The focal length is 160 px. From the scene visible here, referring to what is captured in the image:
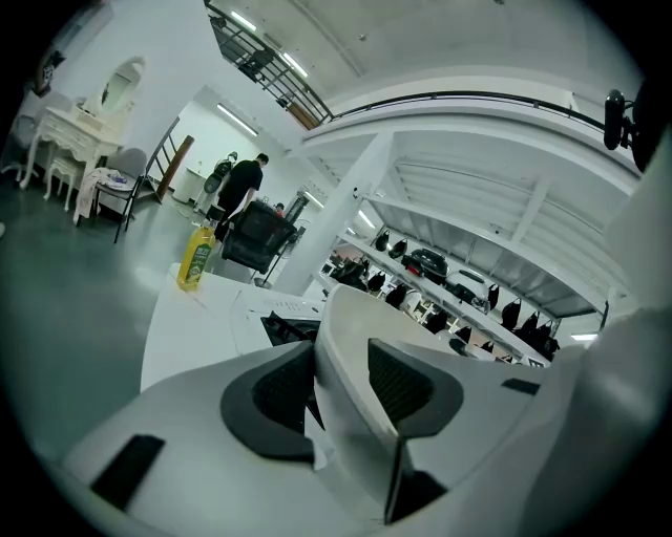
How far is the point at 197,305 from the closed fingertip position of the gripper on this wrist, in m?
0.365

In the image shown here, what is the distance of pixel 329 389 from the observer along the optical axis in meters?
0.077

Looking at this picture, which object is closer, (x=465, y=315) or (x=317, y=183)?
(x=465, y=315)

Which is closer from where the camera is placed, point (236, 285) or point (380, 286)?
point (236, 285)

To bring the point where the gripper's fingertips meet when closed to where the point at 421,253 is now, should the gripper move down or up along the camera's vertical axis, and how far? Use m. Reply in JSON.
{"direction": "up", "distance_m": 0.146}

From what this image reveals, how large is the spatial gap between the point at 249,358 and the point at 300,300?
16.57 inches

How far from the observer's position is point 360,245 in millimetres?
1233

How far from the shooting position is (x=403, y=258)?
0.943 metres

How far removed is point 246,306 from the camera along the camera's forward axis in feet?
0.926

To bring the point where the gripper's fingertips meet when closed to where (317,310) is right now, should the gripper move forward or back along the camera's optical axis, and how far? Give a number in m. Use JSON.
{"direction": "forward", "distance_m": 0.347}

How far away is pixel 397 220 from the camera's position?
1.456 m

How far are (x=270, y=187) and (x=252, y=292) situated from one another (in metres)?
4.076

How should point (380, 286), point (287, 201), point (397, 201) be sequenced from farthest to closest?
point (287, 201) → point (380, 286) → point (397, 201)

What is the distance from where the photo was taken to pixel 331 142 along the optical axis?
2.087 meters

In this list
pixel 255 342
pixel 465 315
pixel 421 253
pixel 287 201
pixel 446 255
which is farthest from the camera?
pixel 287 201

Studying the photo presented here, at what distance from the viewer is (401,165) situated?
2.054m

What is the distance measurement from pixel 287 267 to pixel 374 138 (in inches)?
65.51

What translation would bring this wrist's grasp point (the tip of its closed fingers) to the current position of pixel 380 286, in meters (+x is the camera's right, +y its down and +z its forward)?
(0.458, 0.162, 1.565)

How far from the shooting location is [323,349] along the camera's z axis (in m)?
0.083

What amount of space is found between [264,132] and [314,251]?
3.723 meters

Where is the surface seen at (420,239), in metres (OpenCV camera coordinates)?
(0.850, -0.282, 1.507)

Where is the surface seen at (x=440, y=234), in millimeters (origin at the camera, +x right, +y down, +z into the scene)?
(811, -258, 1112)

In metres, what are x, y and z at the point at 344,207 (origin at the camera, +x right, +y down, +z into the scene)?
(0.066, -0.540, 1.371)

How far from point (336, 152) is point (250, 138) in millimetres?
2336

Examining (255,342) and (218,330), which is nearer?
(255,342)

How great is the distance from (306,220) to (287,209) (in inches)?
25.39

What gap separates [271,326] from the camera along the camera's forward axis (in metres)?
0.274
